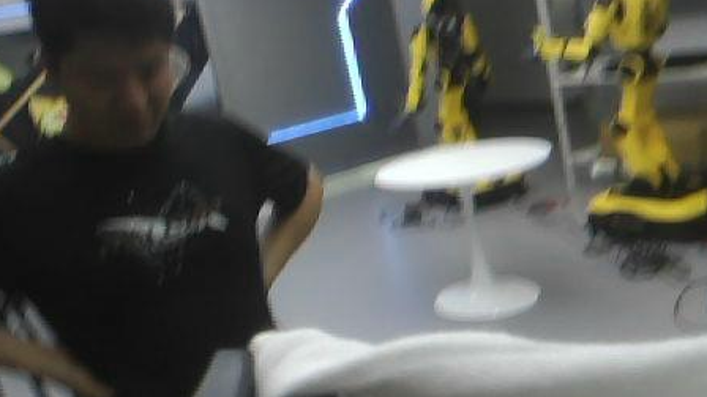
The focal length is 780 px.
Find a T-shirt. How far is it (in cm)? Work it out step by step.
Position in the image: (130, 246)
Edge pixels: (0, 171), (268, 308)
Size in pixels = √((268 - 0)² + (308 - 171)²) = 301 px
Real size ≈ 44.5 cm
Depth = focal length · real size / size in pixels = 780 · 44.5 / 301 = 115.3 cm
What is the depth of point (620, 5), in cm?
324.8
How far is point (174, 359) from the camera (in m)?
1.13
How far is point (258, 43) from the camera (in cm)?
473.6
